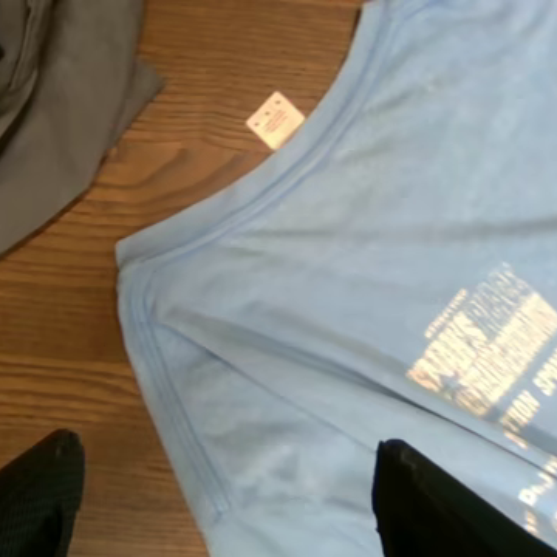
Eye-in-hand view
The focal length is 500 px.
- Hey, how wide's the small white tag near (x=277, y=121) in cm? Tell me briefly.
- Close to 2.7 cm.
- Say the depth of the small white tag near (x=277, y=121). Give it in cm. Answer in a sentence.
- It's roughly 28.3 cm from the lens.
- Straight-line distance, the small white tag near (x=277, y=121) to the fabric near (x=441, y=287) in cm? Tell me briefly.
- 13.2 cm
